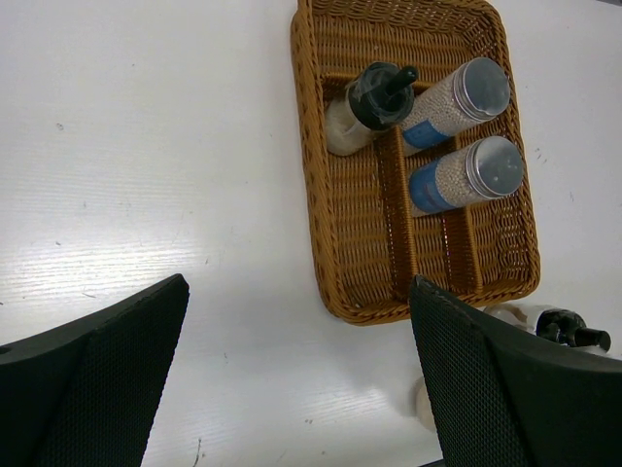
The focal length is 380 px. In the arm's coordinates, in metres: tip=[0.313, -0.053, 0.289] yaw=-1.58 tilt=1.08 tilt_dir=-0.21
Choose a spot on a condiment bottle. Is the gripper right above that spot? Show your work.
Condiment bottle: at (374, 102)
Where the gripper would land: (216, 290)
Offset right in the image ≈ 0.124 m
Offset up in the image ≈ 0.176 m
Image right, in the arm's axes = (cos(yaw), sin(yaw)) = (cos(-1.58), sin(-1.58)) = (-0.009, -1.000)
Image up, in the arm's axes = (-sin(yaw), cos(yaw)) = (1.000, -0.009)
Move = offset right * image right + offset up * image up = 0.124 * (-0.009, -1.000) + 0.176 * (1.000, -0.009) = (0.175, -0.126) m
New position = tip + move = (0.313, -0.053) + (0.175, -0.126) = (0.488, -0.179) m
Length of the move = sqrt(0.175^2 + (-0.126)^2) = 0.216 m
Lined up (within 0.02 m)? 0.216 >= 0.02, so no
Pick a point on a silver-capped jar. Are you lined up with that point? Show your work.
Silver-capped jar: at (471, 96)
Where the gripper would land: (216, 290)
Offset right in the image ≈ 0.205 m
Offset up in the image ≈ 0.178 m
Image right, in the arm's axes = (cos(yaw), sin(yaw)) = (cos(-1.58), sin(-1.58)) = (-0.009, -1.000)
Image up, in the arm's axes = (-sin(yaw), cos(yaw)) = (1.000, -0.009)
Move = offset right * image right + offset up * image up = 0.205 * (-0.009, -1.000) + 0.178 * (1.000, -0.009) = (0.176, -0.207) m
New position = tip + move = (0.313, -0.053) + (0.176, -0.207) = (0.489, -0.260) m
Length of the move = sqrt(0.176^2 + (-0.207)^2) = 0.272 m
Lined up (within 0.02 m)? 0.272 >= 0.02, so no
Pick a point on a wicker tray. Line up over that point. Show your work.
Wicker tray: at (454, 240)
Where the gripper would land: (216, 290)
Offset right in the image ≈ 0.290 m
Offset up in the image ≈ 0.067 m
Image right, in the arm's axes = (cos(yaw), sin(yaw)) = (cos(-1.58), sin(-1.58)) = (-0.009, -1.000)
Image up, in the arm's axes = (-sin(yaw), cos(yaw)) = (1.000, -0.009)
Move = offset right * image right + offset up * image up = 0.290 * (-0.009, -1.000) + 0.067 * (1.000, -0.009) = (0.064, -0.291) m
New position = tip + move = (0.313, -0.053) + (0.064, -0.291) = (0.377, -0.344) m
Length of the move = sqrt(0.064^2 + (-0.291)^2) = 0.298 m
Lined up before the move (within 0.02 m)? 0.298 >= 0.02, so no
